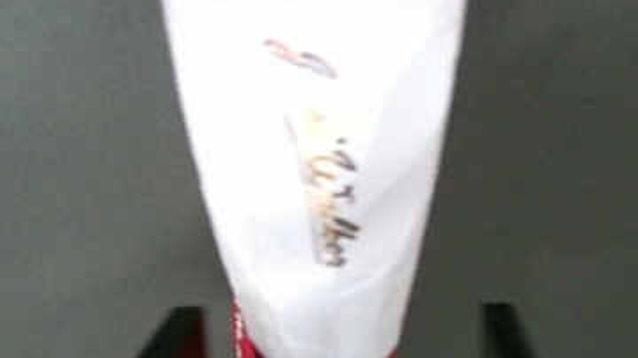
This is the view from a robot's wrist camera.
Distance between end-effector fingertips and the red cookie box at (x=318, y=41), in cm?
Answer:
10.0
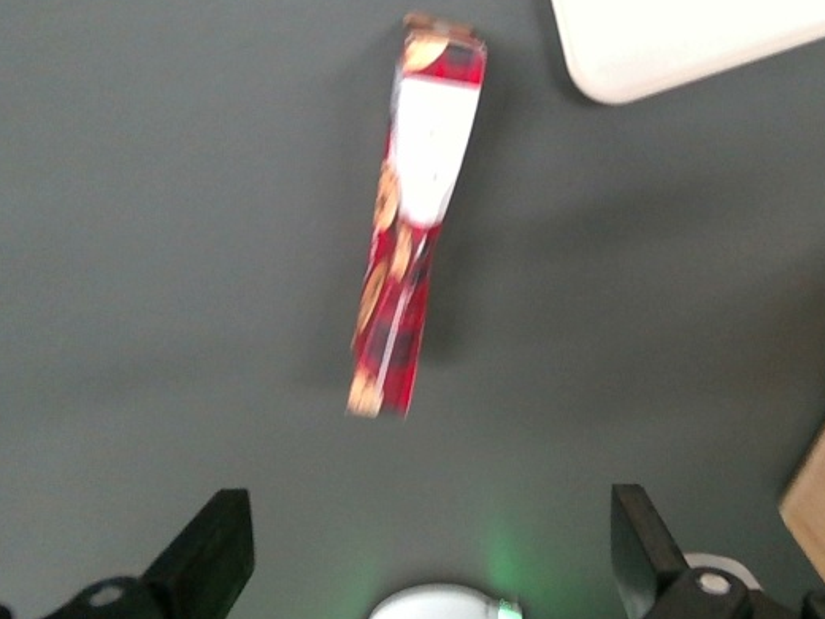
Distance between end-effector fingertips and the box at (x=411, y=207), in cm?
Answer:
19.6
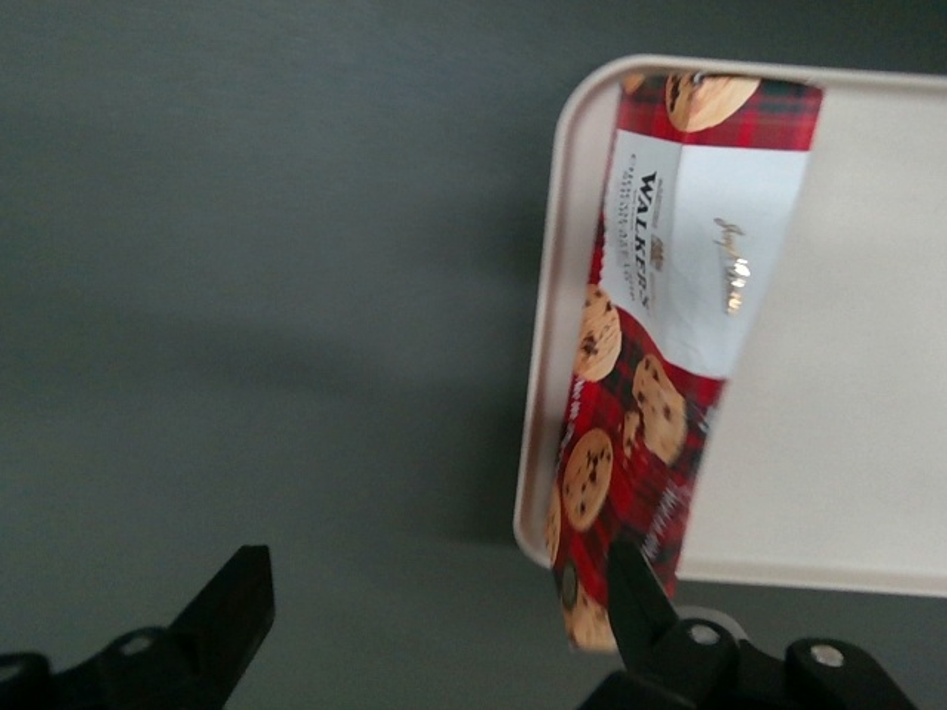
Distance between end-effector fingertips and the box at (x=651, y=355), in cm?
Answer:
11.1
